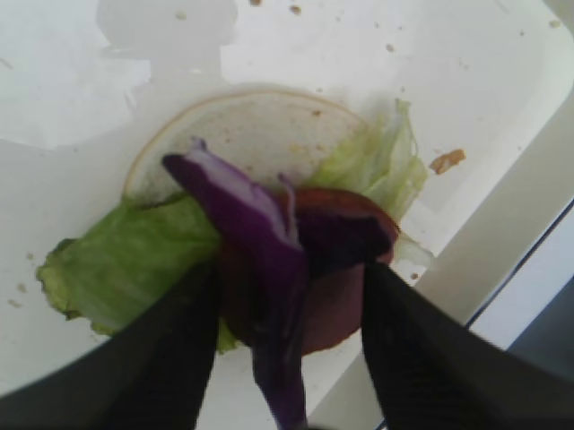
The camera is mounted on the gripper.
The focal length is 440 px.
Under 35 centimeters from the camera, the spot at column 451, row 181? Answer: yes
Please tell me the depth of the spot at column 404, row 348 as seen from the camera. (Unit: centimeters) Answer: 8.5 centimeters
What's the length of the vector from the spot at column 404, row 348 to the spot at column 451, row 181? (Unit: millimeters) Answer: 96 millimeters
